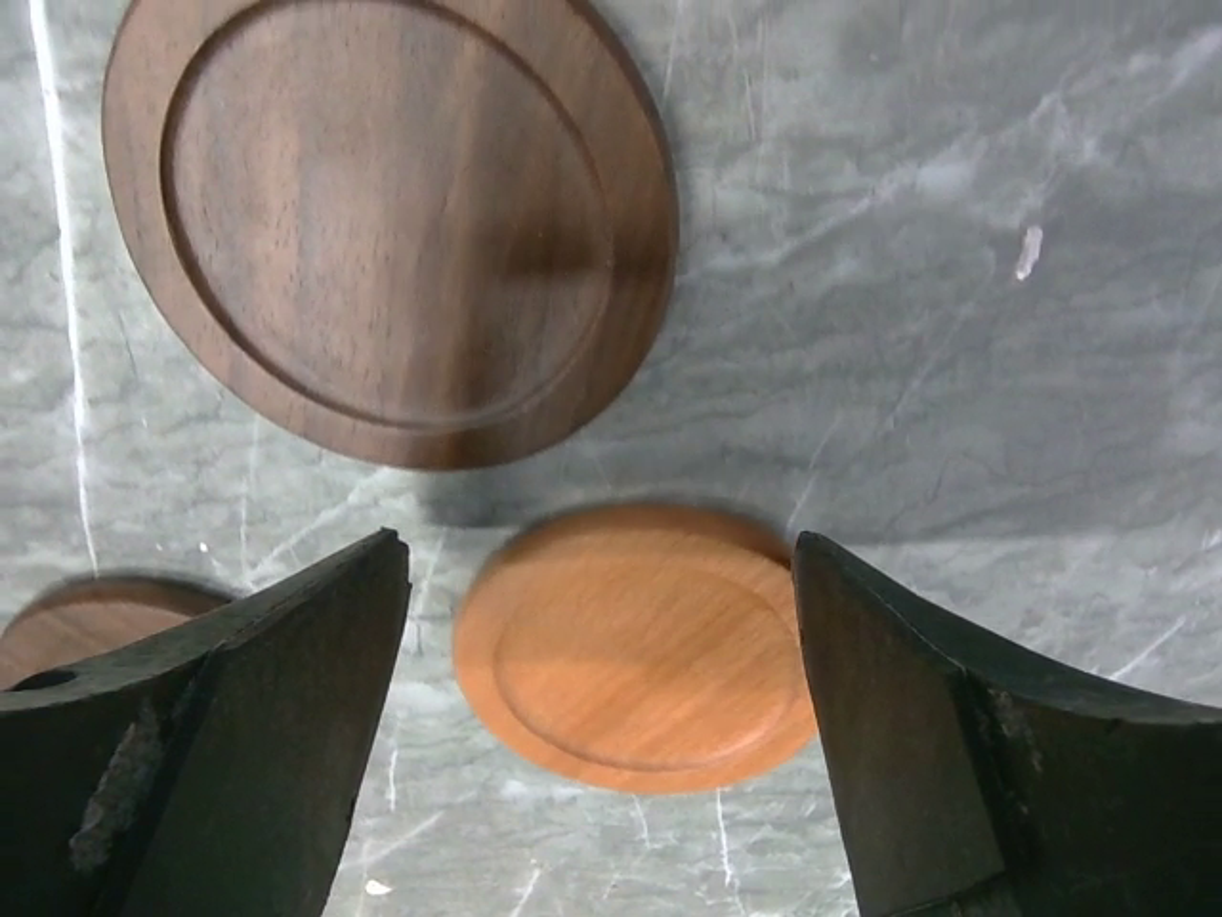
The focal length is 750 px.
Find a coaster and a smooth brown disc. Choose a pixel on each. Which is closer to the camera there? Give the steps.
Coaster: pixel (83, 619), depth ~ 17.2 cm
Smooth brown disc: pixel (401, 211), depth ~ 11.8 cm
Compare the depths: 11.8 < 17.2
Closer to the camera: smooth brown disc
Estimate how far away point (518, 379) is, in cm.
13.2
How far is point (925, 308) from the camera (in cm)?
12.7
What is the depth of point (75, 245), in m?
0.129
